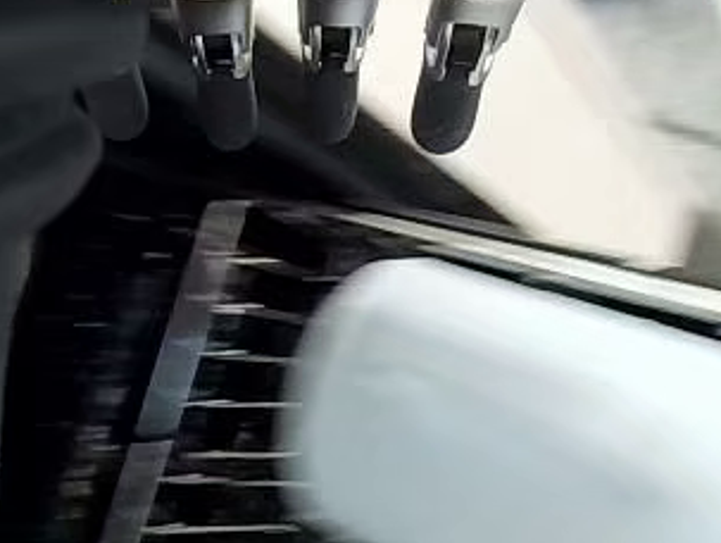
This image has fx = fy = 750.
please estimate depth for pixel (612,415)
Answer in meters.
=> Around 0.186 m
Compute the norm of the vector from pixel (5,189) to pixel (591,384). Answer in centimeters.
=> Around 16.1 cm
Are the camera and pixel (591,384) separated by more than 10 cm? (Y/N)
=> Y
